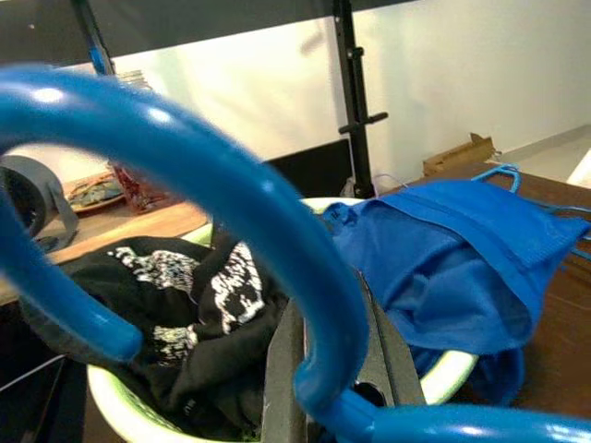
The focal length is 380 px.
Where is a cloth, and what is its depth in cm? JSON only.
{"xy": [458, 257], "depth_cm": 23.8}
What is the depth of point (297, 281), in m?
0.046
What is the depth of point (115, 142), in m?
0.044
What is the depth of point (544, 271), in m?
0.234
